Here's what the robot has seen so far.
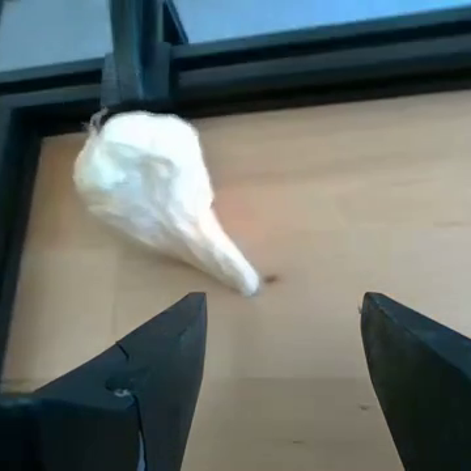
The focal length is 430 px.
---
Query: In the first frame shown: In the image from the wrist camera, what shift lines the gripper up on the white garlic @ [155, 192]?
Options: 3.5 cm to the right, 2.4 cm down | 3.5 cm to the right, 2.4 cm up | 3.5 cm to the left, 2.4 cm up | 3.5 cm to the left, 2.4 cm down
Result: 3.5 cm to the left, 2.4 cm up
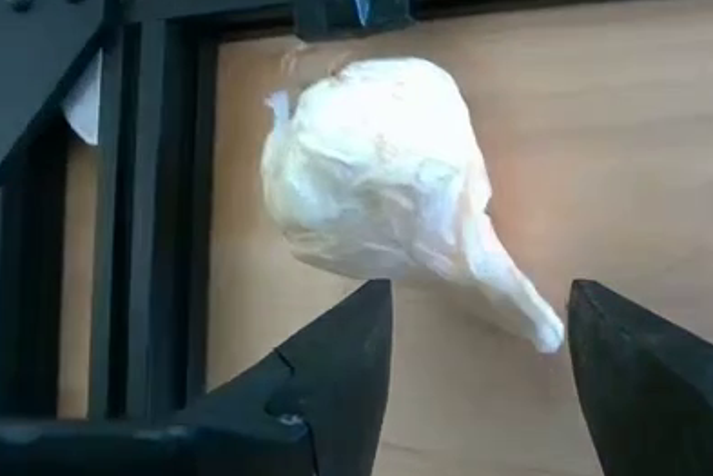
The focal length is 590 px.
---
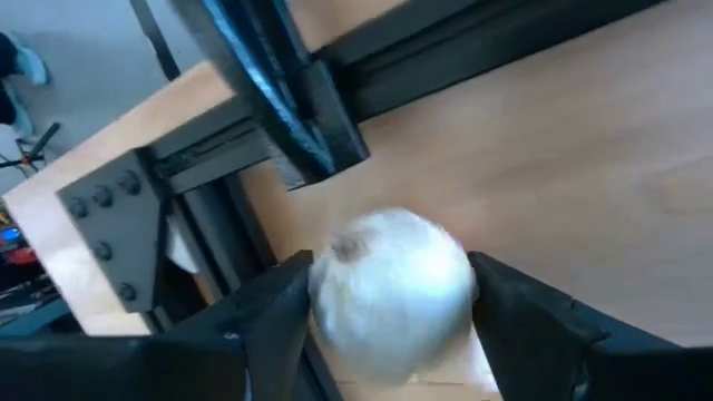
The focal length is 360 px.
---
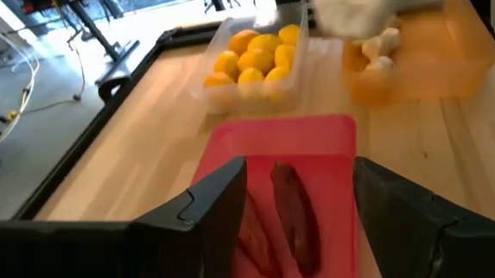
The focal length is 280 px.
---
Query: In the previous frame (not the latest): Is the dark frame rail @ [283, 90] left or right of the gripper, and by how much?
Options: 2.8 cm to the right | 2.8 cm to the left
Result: 2.8 cm to the left
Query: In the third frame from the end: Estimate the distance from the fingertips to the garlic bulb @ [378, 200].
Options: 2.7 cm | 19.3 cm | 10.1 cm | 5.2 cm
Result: 2.7 cm
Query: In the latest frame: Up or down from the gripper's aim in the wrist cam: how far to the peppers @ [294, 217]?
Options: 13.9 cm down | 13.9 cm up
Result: 13.9 cm down
